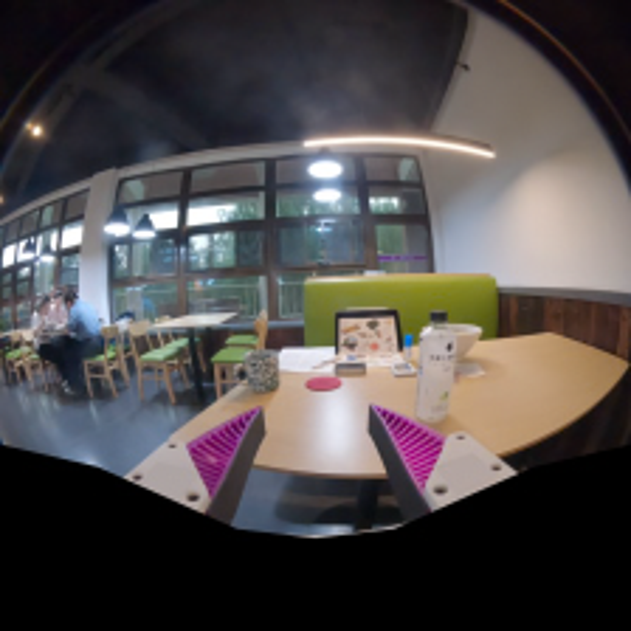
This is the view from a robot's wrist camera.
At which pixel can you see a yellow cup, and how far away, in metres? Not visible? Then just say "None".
None
Give me the difference in range between the point at x=474, y=300 and the point at x=376, y=347, the first being farther.
0.41 metres.
The point at x=322, y=192 is it farther from camera than the point at x=145, y=449? (yes/no)
Yes.
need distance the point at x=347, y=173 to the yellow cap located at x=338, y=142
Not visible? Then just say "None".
None
